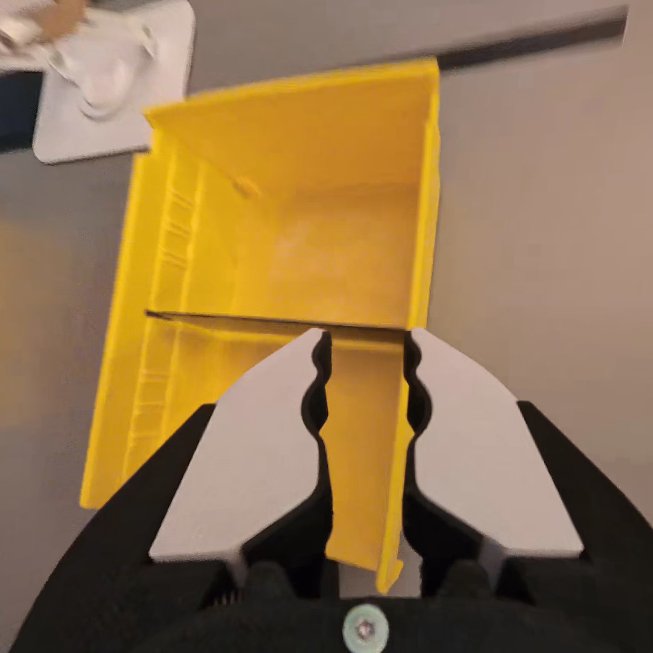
The segment joining the grey table near column 613, row 243 and the spot at column 507, row 315 has a length of 84 mm.
From the lens, the grey table near column 613, row 243 is about 254 mm away.
The estimated depth of the spot at column 147, row 595 from the camera is 58 mm.
The range from the camera to the spot at column 103, row 450 is 283 mm.
Measured from the camera, the closer of the spot at column 507, row 315 and the spot at column 256, row 197 is the spot at column 507, row 315.
